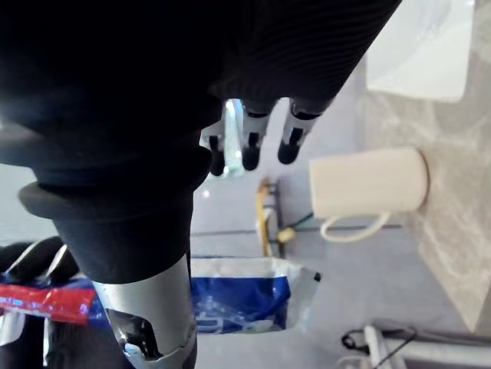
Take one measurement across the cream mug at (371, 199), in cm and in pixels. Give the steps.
Actual span: about 10.7 cm
Endpoints: (365, 151), (376, 231)
Span in the image = sqrt((376 - 365)^2 + (231 - 151)^2) = 81 px
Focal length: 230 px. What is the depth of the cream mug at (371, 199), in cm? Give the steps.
Depth = focal length * actual span / span in the image = 230 * 10.7 / 81 = 30.4 cm
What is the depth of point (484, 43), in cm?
13.0
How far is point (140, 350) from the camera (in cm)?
9.4
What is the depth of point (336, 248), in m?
0.753
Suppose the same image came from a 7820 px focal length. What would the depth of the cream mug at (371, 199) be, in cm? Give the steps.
Depth = focal length * actual span / span in the image = 7820 * 10.7 / 81 = 1033.0 cm
